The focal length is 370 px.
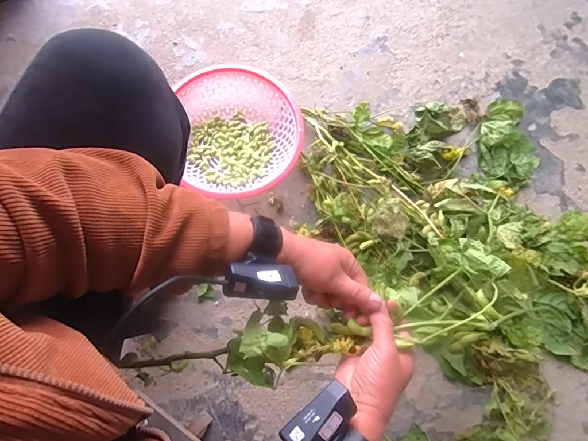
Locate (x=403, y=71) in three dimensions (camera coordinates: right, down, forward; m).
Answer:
(0.253, -0.350, 0.899)

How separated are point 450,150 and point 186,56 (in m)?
0.618

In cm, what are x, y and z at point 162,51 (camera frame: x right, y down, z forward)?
(-30.5, -39.1, 82.8)

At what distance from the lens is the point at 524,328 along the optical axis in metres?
0.747

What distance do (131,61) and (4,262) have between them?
8.51 inches

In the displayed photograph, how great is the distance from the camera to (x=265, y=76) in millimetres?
736

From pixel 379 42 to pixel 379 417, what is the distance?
0.828 m

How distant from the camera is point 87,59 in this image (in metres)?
0.318

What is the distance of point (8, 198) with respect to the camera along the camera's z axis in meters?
0.225

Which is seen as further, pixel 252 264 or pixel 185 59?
pixel 185 59

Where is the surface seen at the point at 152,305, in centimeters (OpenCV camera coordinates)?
(-27.3, 16.3, 68.5)

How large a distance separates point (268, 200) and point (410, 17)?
58.6cm

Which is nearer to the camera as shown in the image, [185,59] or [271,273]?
[271,273]

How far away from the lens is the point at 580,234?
820 mm

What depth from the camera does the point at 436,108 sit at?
32.96 inches

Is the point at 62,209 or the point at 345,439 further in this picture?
the point at 345,439

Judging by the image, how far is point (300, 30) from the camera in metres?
0.889

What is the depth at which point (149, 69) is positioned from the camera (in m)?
0.351

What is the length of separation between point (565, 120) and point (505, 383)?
0.605m

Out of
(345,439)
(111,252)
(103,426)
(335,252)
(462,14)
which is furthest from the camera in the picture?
(462,14)

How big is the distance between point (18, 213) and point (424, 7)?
40.07 inches

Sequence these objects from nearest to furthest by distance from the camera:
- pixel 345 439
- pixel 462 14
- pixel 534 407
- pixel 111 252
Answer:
pixel 111 252
pixel 345 439
pixel 534 407
pixel 462 14

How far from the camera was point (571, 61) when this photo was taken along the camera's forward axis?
955 millimetres
